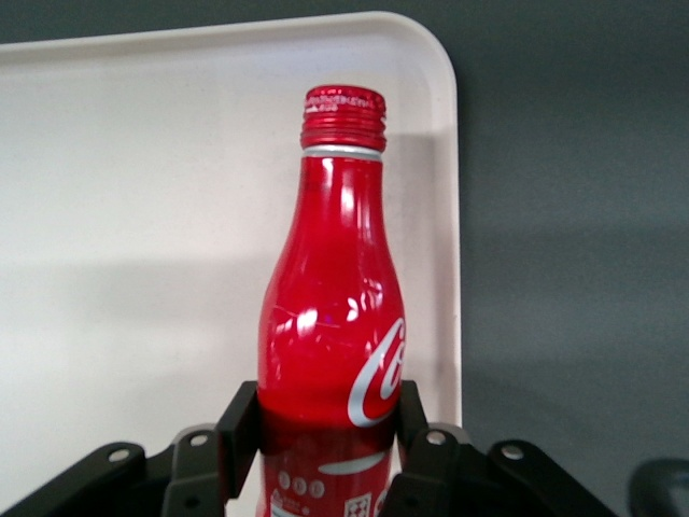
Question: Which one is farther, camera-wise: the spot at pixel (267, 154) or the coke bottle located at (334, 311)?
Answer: spot at pixel (267, 154)

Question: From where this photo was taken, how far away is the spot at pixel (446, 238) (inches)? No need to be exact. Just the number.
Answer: 8

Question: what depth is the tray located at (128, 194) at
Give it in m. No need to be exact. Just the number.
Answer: 0.21

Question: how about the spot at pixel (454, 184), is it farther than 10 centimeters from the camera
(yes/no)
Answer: Yes

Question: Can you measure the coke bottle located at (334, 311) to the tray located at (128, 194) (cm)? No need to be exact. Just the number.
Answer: 15

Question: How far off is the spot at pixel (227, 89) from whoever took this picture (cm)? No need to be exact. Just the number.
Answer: 20

